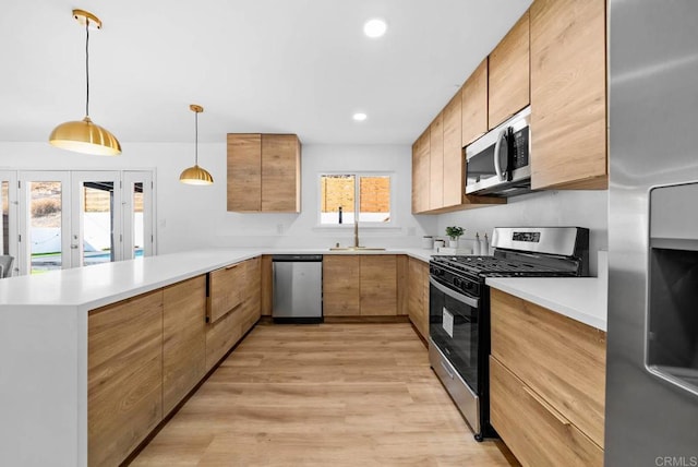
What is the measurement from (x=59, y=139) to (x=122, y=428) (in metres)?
1.57

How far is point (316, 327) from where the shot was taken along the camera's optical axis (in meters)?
3.59

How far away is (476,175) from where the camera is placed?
93.9 inches

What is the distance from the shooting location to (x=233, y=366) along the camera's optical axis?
2.58m

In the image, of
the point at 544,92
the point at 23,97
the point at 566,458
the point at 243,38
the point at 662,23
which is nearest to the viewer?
the point at 662,23

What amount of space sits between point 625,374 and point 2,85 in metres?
4.26

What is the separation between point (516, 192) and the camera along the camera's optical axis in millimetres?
2346

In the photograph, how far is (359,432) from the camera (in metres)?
1.74

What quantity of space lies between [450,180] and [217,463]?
8.41 ft

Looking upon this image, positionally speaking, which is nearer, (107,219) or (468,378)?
(468,378)

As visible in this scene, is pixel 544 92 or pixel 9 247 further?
pixel 9 247

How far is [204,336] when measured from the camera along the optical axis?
2.23 meters

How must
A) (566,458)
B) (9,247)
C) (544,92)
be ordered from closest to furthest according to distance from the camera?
(566,458) → (544,92) → (9,247)

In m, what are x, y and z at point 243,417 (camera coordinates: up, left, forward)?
(-1.08, 0.62, 1.88)

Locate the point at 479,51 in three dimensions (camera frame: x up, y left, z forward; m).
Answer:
(1.21, -0.87, 2.13)

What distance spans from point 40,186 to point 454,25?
539cm

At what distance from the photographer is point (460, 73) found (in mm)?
2428

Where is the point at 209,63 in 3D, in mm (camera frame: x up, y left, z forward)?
(1225, 1004, 2311)

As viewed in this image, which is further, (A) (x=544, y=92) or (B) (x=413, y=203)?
(B) (x=413, y=203)

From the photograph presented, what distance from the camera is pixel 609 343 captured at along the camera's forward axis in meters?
0.58

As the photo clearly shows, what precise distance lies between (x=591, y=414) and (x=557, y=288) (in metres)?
0.51

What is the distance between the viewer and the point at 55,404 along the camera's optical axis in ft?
3.68

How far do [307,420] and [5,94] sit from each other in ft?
12.5
